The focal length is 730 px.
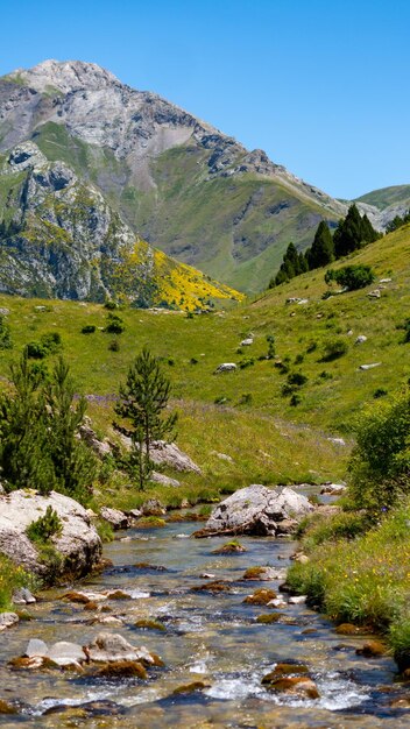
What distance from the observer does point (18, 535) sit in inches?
900

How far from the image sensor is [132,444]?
49.9m

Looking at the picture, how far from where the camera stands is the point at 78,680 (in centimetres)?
1384

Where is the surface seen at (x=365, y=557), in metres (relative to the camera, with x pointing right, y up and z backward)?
(4.28, -5.16, -19.55)

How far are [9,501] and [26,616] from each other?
649 cm

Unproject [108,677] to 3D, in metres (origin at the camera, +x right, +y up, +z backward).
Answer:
(-1.86, -6.04, -14.11)

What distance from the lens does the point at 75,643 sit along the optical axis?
53.2 ft

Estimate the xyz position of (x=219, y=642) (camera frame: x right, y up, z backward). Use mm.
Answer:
(334, -6367, -16750)

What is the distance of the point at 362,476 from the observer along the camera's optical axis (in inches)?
1093

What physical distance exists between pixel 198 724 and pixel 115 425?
4082 cm

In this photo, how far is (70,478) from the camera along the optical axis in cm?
3089

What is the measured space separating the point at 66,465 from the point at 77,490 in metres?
1.16

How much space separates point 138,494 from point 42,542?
20281 millimetres

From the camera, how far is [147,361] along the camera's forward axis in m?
47.2

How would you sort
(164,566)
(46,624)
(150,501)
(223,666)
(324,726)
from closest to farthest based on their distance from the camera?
(324,726) → (223,666) → (46,624) → (164,566) → (150,501)

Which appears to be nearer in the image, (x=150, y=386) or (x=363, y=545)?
(x=363, y=545)

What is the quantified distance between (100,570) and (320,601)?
354 inches

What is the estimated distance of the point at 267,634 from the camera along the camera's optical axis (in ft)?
57.0

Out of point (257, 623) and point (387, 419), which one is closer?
point (257, 623)

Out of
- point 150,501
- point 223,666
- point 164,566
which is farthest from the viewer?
point 150,501

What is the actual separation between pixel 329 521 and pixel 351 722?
17.2m

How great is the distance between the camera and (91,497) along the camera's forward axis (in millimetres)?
32562

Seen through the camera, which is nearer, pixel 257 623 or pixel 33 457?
pixel 257 623
